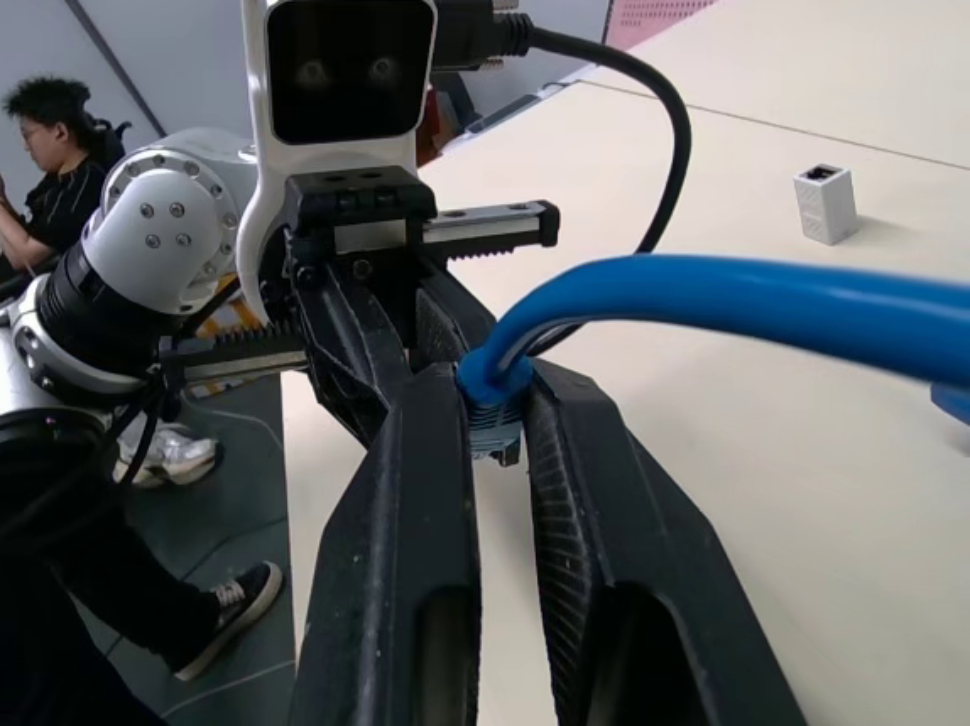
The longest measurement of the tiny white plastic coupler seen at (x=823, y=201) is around 4.0 centimeters.
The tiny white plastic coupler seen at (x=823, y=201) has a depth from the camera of 30.8 centimeters.
